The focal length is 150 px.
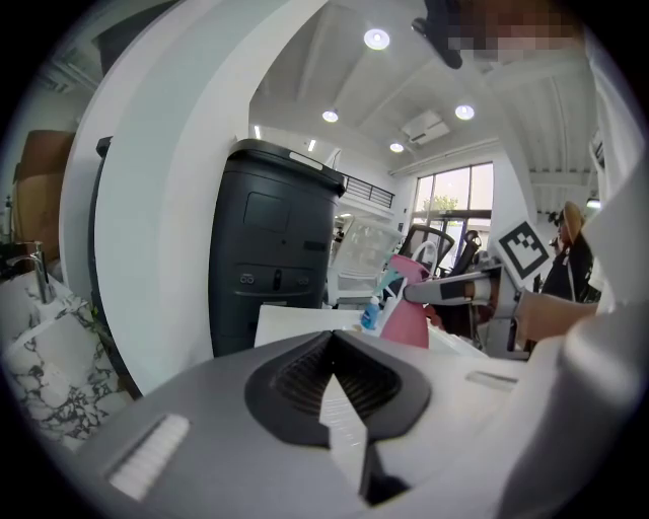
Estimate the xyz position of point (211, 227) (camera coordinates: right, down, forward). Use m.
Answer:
(-0.349, -0.094, 0.393)

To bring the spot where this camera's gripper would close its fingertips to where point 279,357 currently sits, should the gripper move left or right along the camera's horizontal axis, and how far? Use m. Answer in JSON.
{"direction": "left", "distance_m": 0.031}

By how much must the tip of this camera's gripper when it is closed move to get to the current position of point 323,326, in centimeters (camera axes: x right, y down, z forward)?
(-1.7, 15.6, 33.2)

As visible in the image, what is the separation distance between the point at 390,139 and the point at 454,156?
2.408 meters

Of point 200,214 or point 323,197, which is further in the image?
point 323,197

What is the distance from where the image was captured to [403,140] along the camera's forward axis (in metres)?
4.553

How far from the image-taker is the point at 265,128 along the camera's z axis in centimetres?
409.7

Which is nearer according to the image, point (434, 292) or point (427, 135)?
point (434, 292)

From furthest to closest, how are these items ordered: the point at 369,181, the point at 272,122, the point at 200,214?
the point at 369,181
the point at 272,122
the point at 200,214

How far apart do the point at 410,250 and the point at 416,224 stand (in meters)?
0.191

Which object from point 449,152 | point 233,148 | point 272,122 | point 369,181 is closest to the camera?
point 233,148

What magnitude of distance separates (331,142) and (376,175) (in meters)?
2.417

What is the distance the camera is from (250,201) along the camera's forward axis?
1.560ft

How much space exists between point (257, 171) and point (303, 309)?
503 mm

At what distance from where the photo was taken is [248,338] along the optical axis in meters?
0.558

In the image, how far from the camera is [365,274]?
1.044 m

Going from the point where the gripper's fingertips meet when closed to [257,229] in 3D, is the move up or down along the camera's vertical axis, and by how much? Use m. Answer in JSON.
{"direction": "up", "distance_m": 0.155}

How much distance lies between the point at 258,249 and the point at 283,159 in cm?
32.6

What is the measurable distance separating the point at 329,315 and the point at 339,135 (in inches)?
255.77

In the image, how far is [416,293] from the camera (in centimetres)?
18.2

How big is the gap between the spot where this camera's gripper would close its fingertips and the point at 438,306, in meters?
0.174

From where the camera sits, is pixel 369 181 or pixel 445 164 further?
pixel 369 181

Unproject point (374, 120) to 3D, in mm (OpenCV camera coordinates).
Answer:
(1611, -4698, 3997)

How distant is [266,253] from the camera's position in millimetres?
539

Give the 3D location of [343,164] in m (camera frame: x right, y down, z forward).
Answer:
(0.638, -3.710, 5.463)

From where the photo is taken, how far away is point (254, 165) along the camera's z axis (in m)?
0.454

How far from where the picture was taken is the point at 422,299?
0.175 metres
